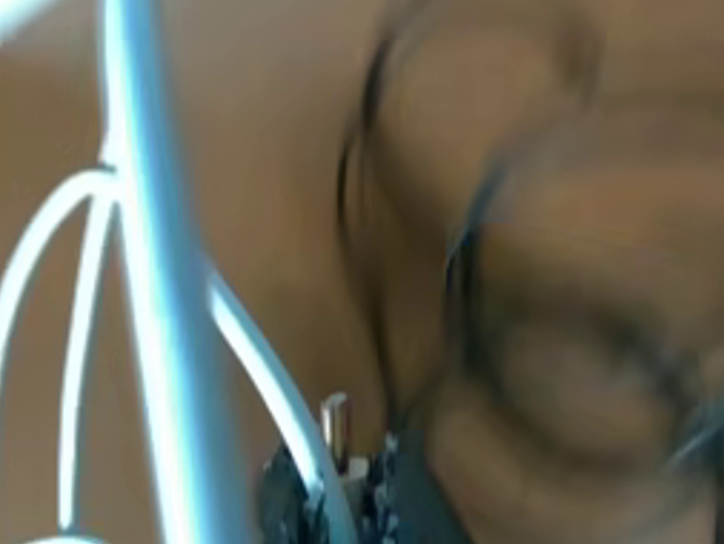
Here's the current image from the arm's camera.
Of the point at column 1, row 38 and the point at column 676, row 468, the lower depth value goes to the point at column 676, row 468.
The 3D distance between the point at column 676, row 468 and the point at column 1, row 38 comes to 88.9cm.
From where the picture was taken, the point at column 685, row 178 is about 35.7cm away.
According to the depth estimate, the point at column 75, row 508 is 68.0cm from the camera.
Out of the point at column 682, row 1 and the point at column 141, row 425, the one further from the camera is the point at column 141, row 425.
